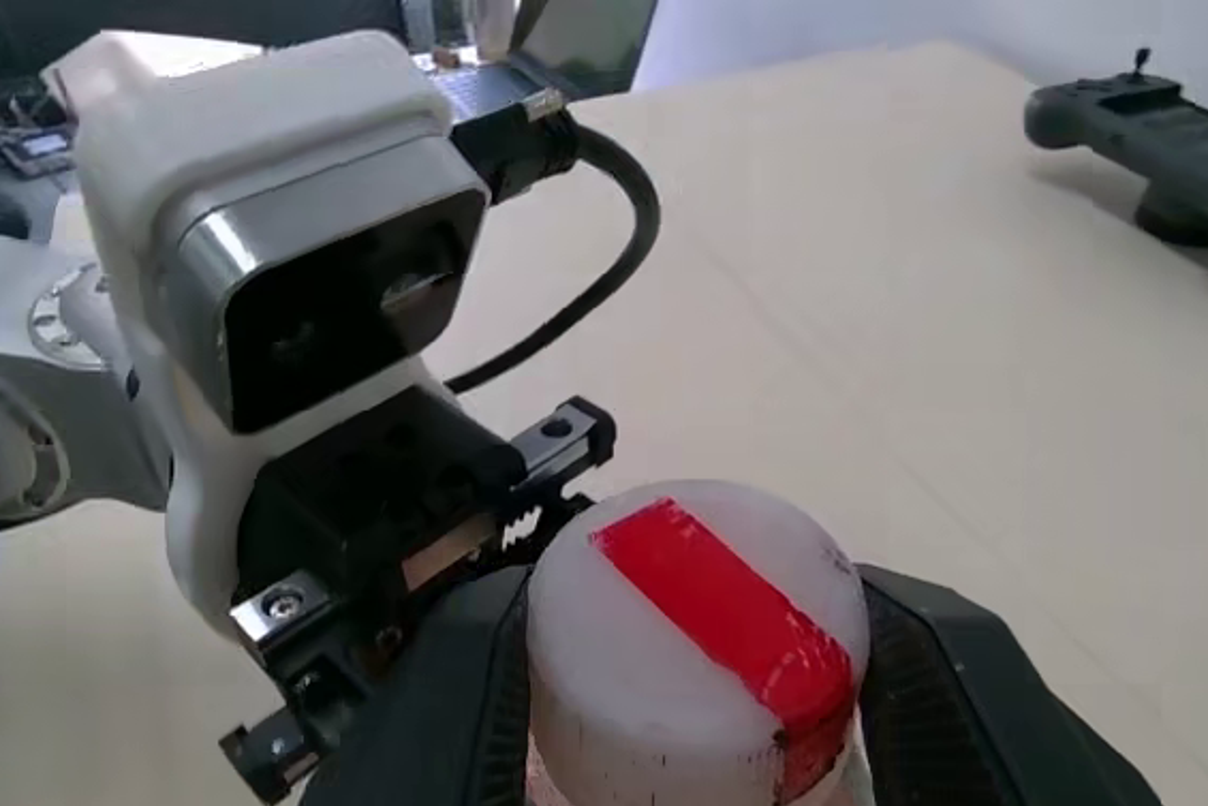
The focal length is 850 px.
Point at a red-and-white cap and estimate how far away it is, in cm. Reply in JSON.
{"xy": [702, 629], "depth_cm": 8.8}
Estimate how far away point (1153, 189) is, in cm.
50.6
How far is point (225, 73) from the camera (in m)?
0.11
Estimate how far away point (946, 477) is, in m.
0.37
